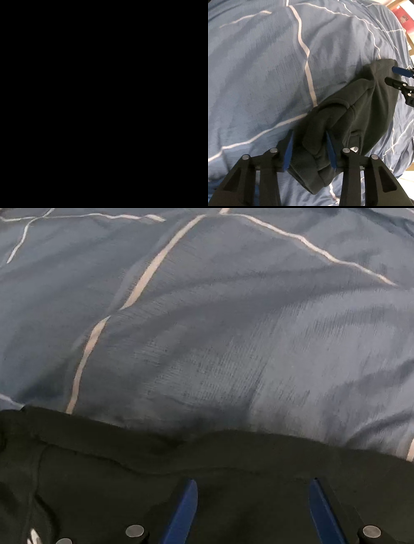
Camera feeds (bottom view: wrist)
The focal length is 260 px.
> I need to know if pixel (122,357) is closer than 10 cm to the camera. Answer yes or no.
No
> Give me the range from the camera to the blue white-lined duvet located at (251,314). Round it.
21 cm
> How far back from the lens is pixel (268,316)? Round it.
20 cm
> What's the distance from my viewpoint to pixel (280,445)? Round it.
16 cm
